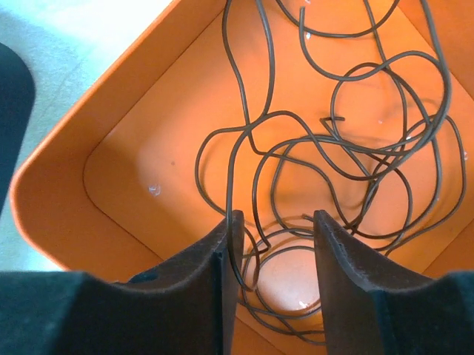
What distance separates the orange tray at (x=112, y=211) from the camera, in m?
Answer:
Approximately 0.166 meters
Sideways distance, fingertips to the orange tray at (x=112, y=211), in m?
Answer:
0.086 meters left
